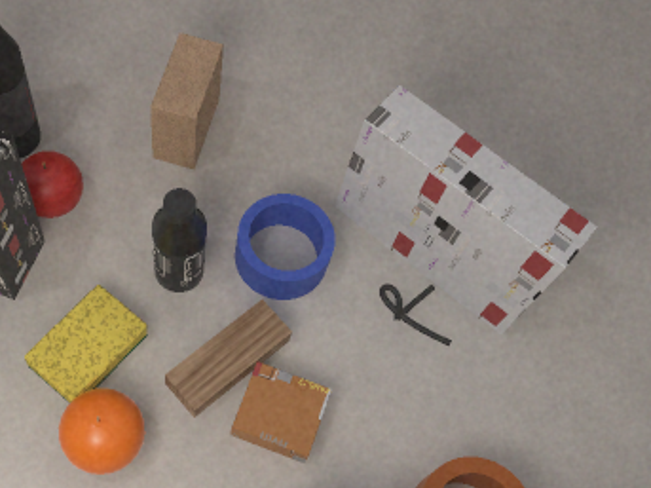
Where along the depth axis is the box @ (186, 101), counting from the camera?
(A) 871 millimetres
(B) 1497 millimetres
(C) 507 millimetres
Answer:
(A)
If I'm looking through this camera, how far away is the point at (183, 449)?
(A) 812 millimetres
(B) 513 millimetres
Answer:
(A)
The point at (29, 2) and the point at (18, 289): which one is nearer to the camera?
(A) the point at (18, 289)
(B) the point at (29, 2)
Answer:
(A)
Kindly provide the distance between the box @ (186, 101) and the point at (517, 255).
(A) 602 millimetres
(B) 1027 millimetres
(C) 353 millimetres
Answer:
(C)
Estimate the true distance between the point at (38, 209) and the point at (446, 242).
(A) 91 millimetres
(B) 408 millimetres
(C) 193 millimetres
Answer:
(B)
